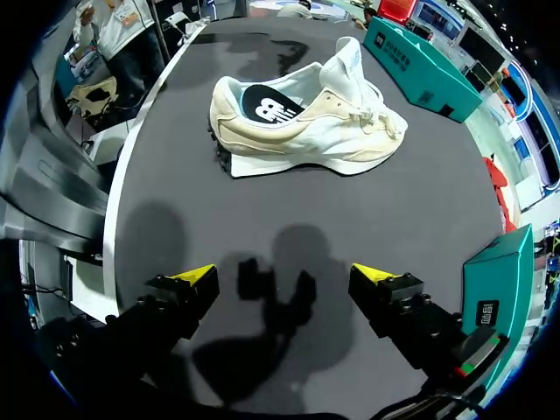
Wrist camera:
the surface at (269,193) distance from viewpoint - 9.5 inches
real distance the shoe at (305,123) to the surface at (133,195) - 10.9 inches
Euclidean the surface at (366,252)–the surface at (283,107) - 8.4 inches
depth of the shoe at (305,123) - 6.8 inches
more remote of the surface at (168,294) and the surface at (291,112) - the surface at (291,112)
